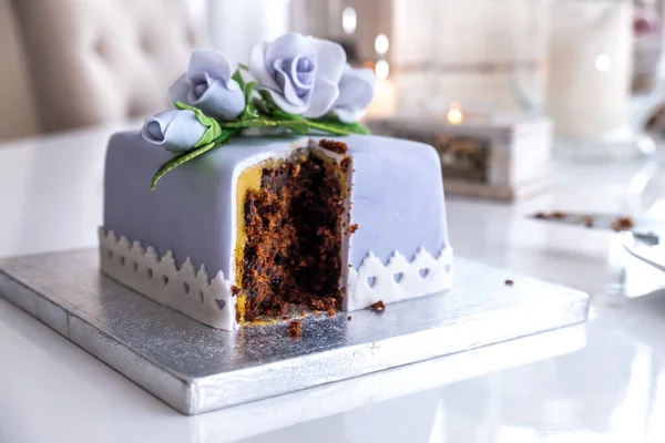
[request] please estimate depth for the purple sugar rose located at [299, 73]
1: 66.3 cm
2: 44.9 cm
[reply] 1
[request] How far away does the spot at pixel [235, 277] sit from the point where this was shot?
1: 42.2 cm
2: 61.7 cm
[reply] 2
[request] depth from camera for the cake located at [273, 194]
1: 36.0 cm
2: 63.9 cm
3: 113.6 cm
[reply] 2
